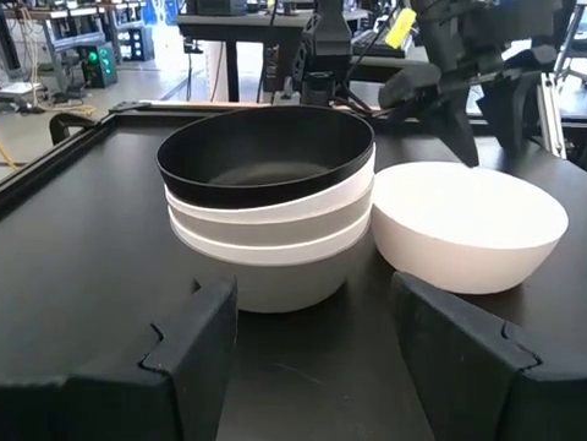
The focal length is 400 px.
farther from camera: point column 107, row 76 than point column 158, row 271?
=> yes
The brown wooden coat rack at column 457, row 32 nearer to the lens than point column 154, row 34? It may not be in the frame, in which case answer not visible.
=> not visible
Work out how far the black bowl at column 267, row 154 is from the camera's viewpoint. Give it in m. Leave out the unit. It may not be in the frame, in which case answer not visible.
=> 0.38
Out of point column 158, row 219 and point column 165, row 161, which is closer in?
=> point column 165, row 161
